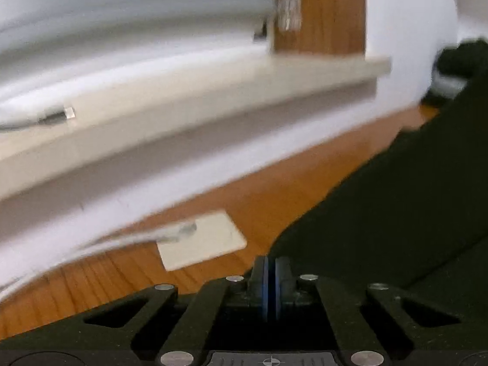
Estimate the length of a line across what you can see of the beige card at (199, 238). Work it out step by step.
True size ≈ 6.9 cm
Edge pixels: (159, 251), (236, 227)
Size in pixels = sqrt((236 - 159)^2 + (251 - 227)^2) = 81 px
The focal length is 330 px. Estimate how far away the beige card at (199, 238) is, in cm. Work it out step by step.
Depth = focal length * true size / size in pixels = 330 * 6.9 / 81 = 28.1 cm
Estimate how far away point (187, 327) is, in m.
0.071
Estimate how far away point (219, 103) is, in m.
0.264
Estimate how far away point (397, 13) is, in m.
0.486
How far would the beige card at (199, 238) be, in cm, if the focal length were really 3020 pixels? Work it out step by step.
Depth = focal length * true size / size in pixels = 3020 * 6.9 / 81 = 257.3 cm
